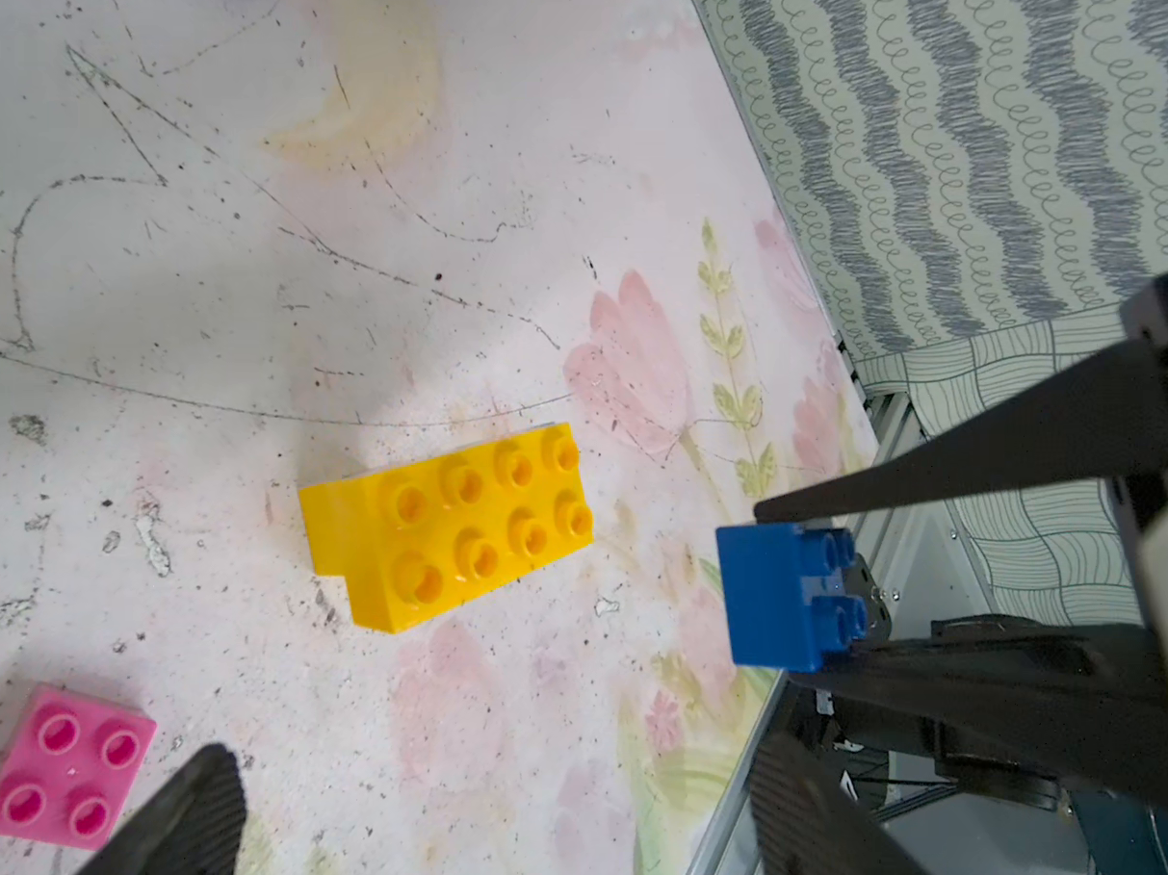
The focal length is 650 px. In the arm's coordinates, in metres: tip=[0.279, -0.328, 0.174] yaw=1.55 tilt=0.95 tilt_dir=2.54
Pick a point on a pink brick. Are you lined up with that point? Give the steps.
Pink brick: pixel (52, 799)
Spot straight below the gripper: (210, 687)
Error right in the image ~ -0.043 m
Error up in the image ~ -0.022 m
Image right, in the arm's axes = (cos(yaw), sin(yaw)) = (cos(1.55), sin(1.55)) = (0.021, 1.000)
Image up, in the arm's axes = (-sin(yaw), cos(yaw)) = (-1.000, 0.021)
Move = error right * image right + error up * image up = -0.043 * (0.021, 1.000) + (-0.022) * (-1.000, 0.021) = (0.021, -0.043) m
Goal = tip + move = (0.279, -0.328) + (0.021, -0.043) = (0.300, -0.371) m
Distance to move = sqrt(0.021**2 + (-0.043)**2) = 0.048 m
Lined up (within 0.02 m)? 0.048 >= 0.02, so no
